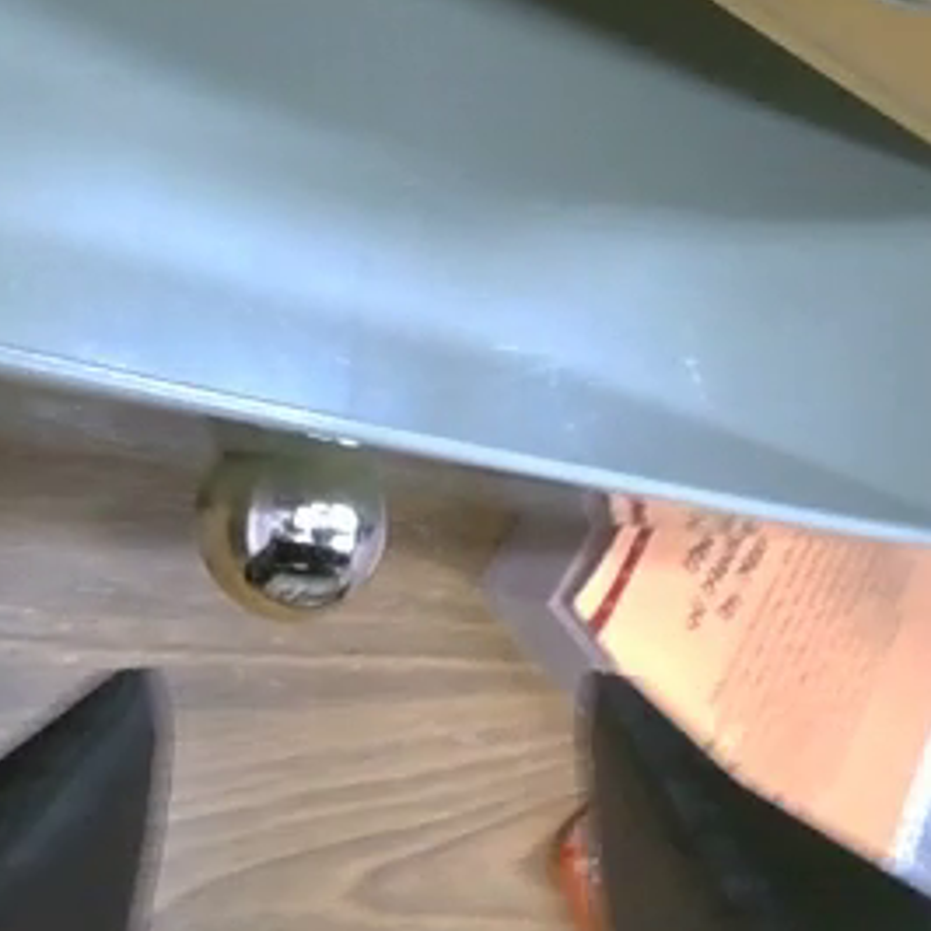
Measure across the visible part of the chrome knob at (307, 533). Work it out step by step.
Physical size ≈ 2.1 cm
Edges: (201, 533), (386, 533)
Size in pixels = 386 − 201 = 185 px
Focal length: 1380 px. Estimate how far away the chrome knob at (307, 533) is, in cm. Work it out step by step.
Depth = focal length × physical size / size in pixels = 1380 × 2.1 / 185 = 15.7 cm
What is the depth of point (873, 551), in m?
0.327
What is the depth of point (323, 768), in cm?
24.5
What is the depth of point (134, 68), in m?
0.172
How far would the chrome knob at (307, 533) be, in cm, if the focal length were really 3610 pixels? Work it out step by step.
Depth = focal length × physical size / size in pixels = 3610 × 2.1 / 185 = 41.0 cm
